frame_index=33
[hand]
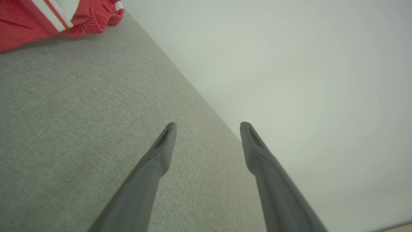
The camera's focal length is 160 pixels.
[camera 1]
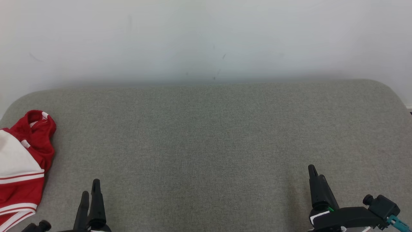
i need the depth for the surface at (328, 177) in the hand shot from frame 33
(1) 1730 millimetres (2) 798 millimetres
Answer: 2
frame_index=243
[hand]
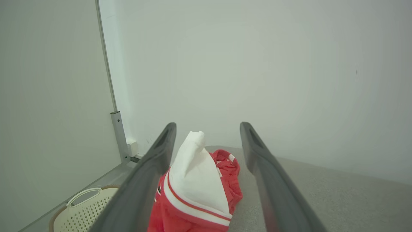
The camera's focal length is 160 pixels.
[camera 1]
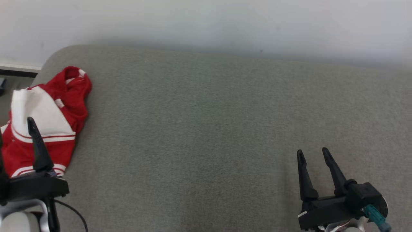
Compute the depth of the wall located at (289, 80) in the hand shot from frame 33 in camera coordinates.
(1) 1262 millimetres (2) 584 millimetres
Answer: 2
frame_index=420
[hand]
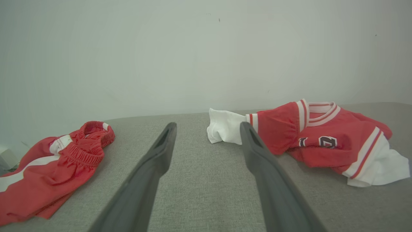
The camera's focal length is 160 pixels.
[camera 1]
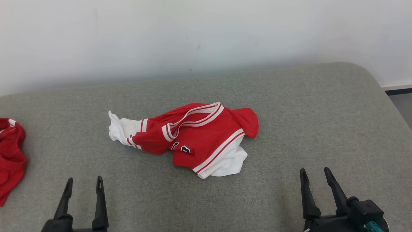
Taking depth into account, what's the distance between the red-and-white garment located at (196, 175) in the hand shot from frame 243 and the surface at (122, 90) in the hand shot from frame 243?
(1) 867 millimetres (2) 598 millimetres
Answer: 1
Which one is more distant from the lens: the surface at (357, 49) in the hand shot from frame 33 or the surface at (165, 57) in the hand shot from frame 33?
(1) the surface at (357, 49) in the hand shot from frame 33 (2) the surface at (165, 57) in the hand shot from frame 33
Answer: 1
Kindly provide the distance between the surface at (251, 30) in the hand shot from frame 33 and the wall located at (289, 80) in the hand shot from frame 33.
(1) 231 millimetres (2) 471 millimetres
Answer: 1
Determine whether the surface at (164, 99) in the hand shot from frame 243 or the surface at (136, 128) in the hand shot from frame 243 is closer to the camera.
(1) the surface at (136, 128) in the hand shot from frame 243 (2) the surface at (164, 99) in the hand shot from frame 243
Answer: 2
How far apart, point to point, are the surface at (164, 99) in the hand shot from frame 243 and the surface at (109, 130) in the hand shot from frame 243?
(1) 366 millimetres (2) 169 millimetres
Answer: 1
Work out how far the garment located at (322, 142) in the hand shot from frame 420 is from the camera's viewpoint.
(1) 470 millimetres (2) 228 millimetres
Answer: 2
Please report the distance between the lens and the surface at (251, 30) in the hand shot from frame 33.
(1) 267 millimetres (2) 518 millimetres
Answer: 2
